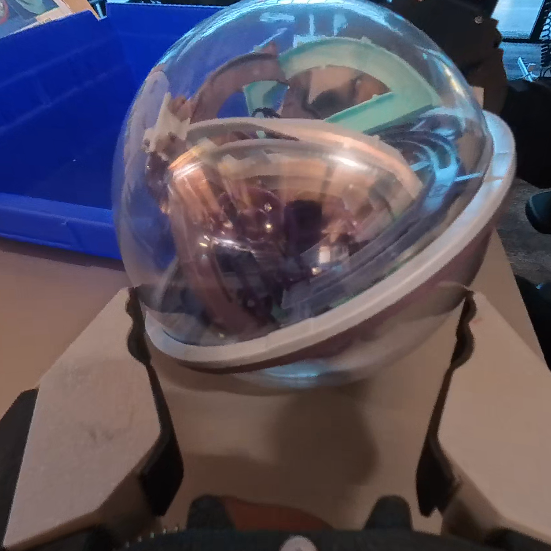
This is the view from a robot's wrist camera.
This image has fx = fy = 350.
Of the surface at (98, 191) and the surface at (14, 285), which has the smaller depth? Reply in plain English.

The closer one is the surface at (14, 285).

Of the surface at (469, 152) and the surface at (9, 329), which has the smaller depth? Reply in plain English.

The closer one is the surface at (469, 152).

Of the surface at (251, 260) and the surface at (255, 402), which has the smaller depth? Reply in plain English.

The closer one is the surface at (251, 260).

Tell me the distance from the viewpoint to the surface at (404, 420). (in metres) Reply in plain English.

That's 0.17 m.

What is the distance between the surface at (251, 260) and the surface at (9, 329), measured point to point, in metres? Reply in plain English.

The distance is about 0.21 m.

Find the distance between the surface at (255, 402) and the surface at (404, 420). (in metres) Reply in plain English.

About 0.08 m, straight-line.

